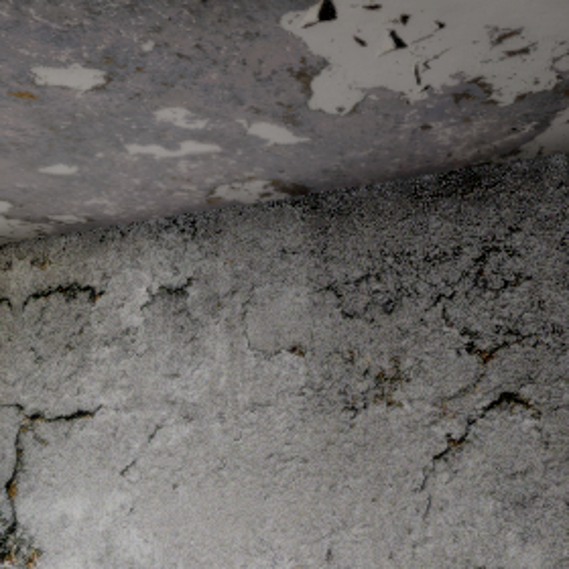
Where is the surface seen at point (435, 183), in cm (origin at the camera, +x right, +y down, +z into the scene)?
(123, -83, 513)

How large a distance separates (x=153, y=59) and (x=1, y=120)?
128cm

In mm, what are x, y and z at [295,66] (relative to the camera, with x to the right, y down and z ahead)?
(63, -1186, 3381)

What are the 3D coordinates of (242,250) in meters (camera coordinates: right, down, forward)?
(-0.36, -0.33, 5.79)

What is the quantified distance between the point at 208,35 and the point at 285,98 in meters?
0.80

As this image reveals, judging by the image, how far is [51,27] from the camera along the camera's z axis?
2987 mm

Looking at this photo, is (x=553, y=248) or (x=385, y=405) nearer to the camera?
(x=553, y=248)

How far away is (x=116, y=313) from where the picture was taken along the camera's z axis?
6.25 meters

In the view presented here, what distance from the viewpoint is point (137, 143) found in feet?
14.4

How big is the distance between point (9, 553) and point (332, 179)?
14.7 feet

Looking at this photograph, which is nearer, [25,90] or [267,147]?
[25,90]

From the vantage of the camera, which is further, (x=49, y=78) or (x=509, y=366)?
(x=509, y=366)

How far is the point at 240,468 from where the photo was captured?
550 cm

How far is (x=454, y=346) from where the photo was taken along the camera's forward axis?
16.1 feet

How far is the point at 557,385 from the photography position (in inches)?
180

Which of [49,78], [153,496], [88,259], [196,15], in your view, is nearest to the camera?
[196,15]

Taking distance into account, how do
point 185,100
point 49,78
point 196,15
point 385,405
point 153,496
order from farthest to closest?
1. point 153,496
2. point 385,405
3. point 185,100
4. point 49,78
5. point 196,15

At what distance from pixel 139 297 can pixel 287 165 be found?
2136 millimetres

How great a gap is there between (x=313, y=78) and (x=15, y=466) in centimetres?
487

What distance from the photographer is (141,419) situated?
5964 millimetres

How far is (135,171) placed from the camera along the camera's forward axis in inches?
195

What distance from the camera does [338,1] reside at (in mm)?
2801

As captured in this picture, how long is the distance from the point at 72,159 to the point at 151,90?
4.26 ft
